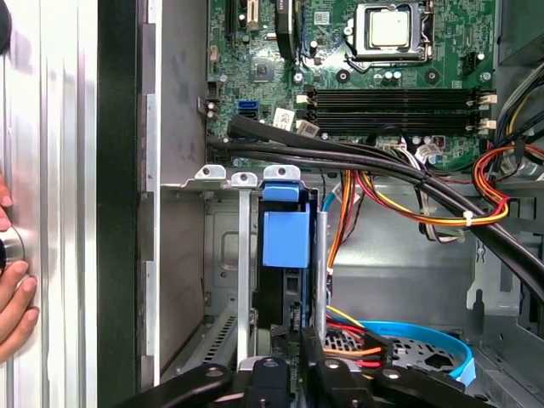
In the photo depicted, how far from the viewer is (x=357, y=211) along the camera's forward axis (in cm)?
31.5

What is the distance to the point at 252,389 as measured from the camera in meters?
0.093

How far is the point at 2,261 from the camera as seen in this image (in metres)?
0.331

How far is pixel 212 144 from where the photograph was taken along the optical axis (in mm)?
283

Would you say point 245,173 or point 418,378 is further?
point 245,173

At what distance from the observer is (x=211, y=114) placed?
0.298 m

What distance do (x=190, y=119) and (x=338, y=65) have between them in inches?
5.44

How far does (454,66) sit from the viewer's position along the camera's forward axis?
288 mm

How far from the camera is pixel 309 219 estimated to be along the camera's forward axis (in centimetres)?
16.5

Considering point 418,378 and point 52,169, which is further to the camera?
point 52,169

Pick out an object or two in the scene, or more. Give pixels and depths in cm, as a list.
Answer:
- disk (286, 254): 16.1 cm

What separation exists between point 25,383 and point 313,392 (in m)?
0.385

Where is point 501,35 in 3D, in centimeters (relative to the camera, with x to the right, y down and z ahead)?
(20.1, -15.1, 29.1)

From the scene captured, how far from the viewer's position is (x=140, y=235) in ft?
0.505

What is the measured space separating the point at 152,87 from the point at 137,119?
0.018 meters

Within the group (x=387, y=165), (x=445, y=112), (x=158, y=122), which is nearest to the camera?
(x=158, y=122)

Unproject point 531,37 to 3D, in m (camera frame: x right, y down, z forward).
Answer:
(0.198, -0.130, 0.254)

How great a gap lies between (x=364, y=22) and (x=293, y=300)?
0.251 meters
